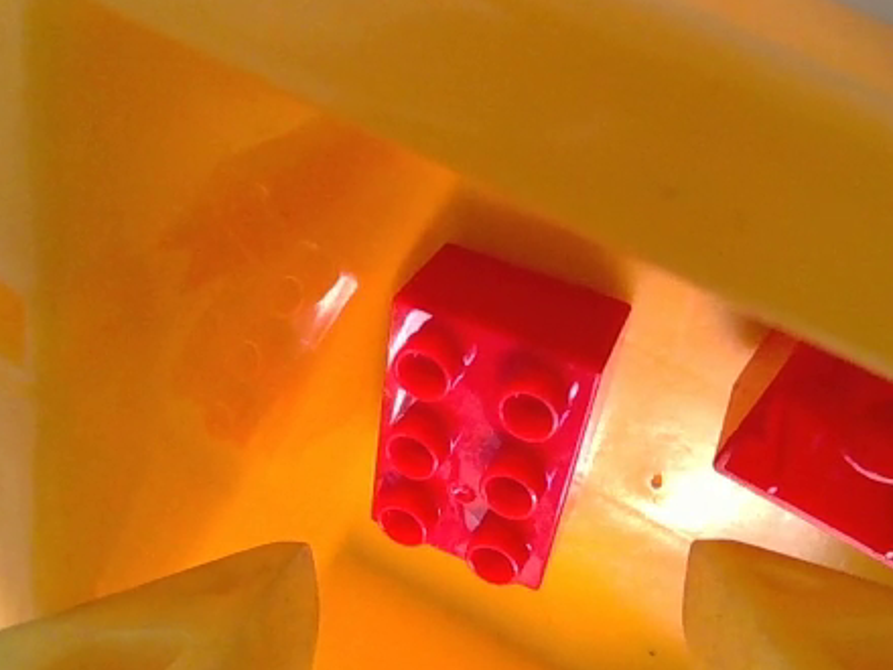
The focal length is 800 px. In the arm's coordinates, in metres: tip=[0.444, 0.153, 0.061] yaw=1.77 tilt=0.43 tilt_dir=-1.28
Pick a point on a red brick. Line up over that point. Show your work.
Red brick: pixel (496, 415)
Spot straight below the gripper: (580, 435)
Error right in the picture ≈ -0.012 m
Error up in the picture ≈ 0.002 m
Picture right, in the arm's axes = (cos(yaw), sin(yaw)) = (cos(1.77), sin(1.77)) = (-0.198, 0.980)
Picture up, in the arm's axes = (-sin(yaw), cos(yaw)) = (-0.980, -0.198)
Move = error right · picture right + error up · picture up = -0.012 · (-0.198, 0.980) + 0.002 · (-0.980, -0.198) = (0.000, -0.012) m
Target = tip + move = (0.444, 0.153) + (0.000, -0.012) = (0.444, 0.141) m
Length of the move = √(0.000² + (-0.012)²) = 0.012 m
Already lined up (within 0.02 m)? 0.012 < 0.02, so yes
